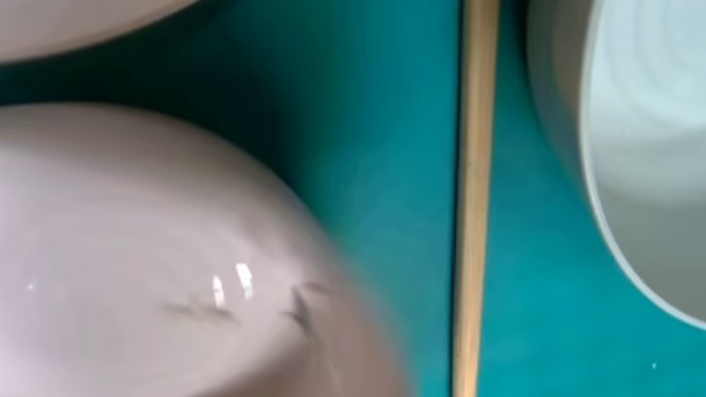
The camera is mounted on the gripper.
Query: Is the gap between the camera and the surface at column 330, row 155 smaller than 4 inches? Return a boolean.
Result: False
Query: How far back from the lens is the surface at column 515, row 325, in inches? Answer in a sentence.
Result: That's 6.3 inches.
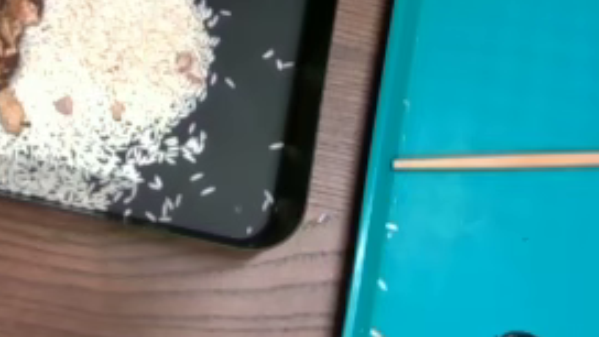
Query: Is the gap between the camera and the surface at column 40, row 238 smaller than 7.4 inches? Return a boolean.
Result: False
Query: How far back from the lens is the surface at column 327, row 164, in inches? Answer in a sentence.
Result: That's 14.5 inches.
